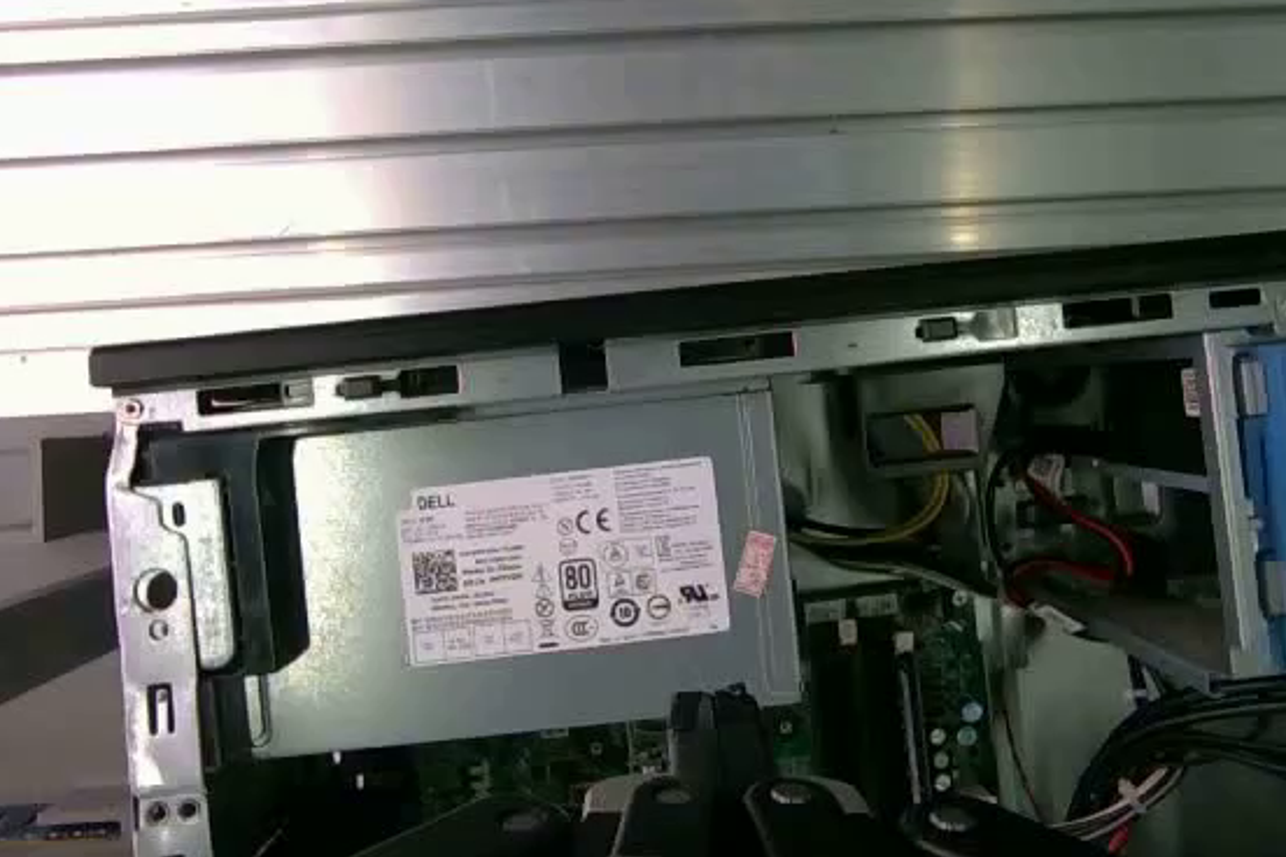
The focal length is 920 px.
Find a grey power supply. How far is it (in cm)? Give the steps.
Location: (518, 571)
Edges: (305, 592), (783, 541)
Size in pixels = √((783 - 305)² + (592 - 541)²) = 481 px
Actual size ≈ 11.6 cm
Distance = focal length × actual size / size in pixels = 920 × 11.6 / 481 = 22.2 cm
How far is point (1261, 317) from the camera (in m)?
0.220
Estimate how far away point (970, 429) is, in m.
0.228
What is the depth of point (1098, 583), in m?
0.301
